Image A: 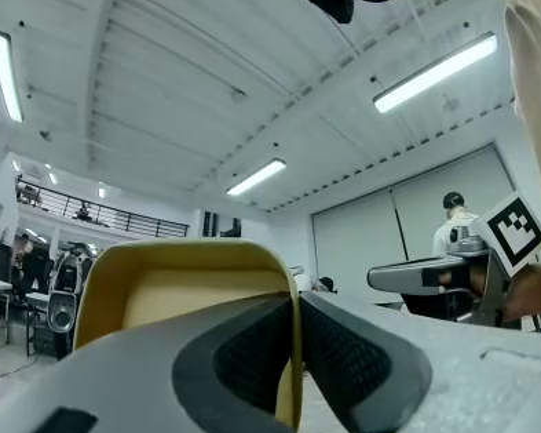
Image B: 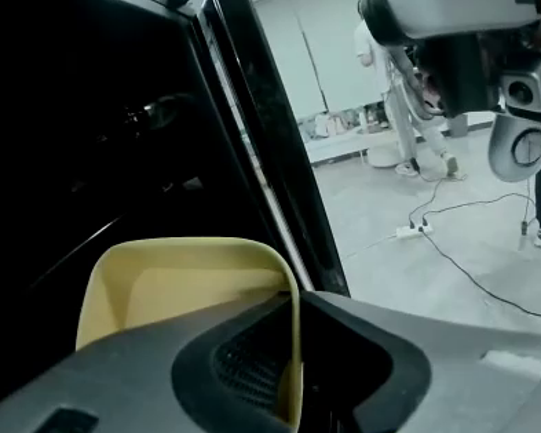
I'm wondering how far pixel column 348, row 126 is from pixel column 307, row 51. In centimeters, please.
roughly 129 centimeters
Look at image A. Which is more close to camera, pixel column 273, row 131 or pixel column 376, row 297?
Pretty sure it's pixel column 273, row 131.
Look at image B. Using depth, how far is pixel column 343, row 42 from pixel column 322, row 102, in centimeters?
I get 97 centimeters.
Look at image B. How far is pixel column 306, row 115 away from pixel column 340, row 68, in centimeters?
Around 89 centimeters.
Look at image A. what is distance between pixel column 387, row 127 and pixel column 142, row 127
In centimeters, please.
I'd say 328 centimeters.
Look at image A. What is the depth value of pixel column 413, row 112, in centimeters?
It's roughly 208 centimeters from the lens.
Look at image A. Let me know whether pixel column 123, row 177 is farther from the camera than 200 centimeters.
Yes
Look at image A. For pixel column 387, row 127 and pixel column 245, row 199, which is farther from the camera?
That would be pixel column 245, row 199.
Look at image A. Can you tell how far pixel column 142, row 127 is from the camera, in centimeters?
Depth: 238 centimeters.
